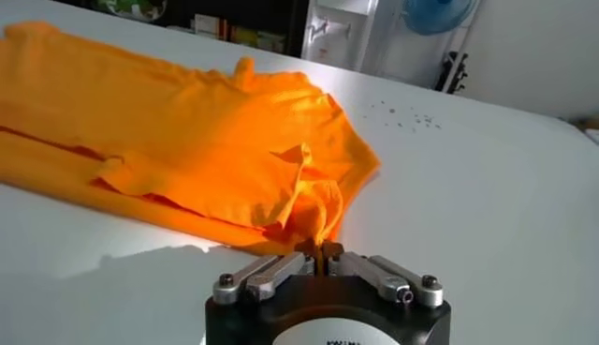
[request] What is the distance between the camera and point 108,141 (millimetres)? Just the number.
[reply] 289
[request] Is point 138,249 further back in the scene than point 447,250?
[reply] No.
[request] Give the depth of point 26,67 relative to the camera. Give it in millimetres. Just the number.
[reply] 359
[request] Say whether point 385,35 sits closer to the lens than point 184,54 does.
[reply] No.
